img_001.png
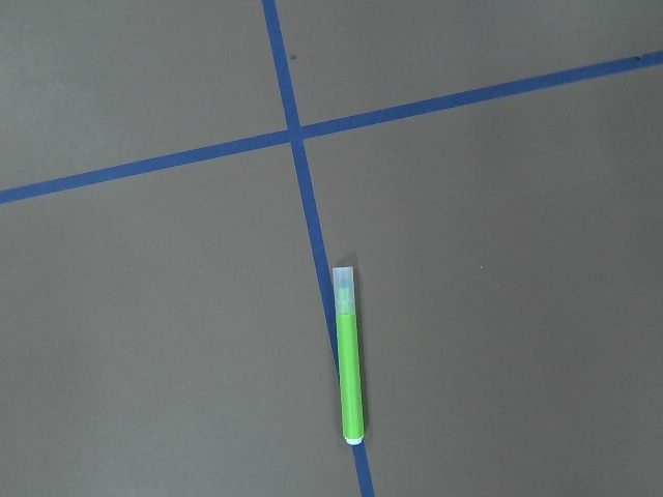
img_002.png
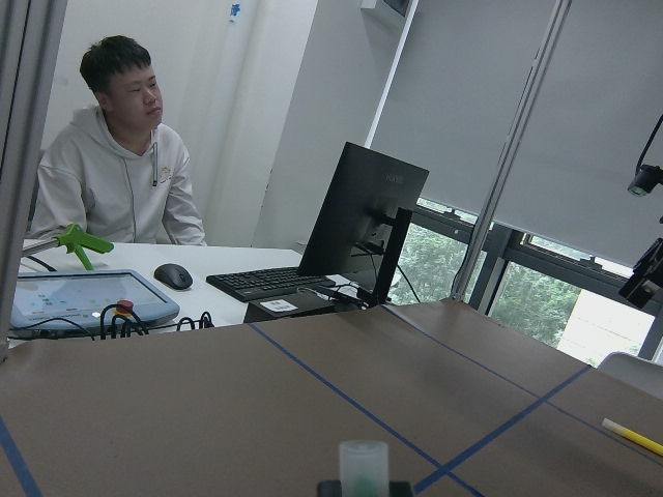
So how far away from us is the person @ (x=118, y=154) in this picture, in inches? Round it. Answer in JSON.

{"result_in": 54}

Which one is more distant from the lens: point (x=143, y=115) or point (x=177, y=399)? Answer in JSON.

{"result": "point (x=143, y=115)"}

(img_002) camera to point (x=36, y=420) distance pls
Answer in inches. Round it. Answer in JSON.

{"result_in": 18}

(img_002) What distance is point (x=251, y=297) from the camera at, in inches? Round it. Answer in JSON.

{"result_in": 47}

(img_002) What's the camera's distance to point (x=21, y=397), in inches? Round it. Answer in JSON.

{"result_in": 19}

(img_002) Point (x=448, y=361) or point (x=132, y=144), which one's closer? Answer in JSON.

{"result": "point (x=448, y=361)"}

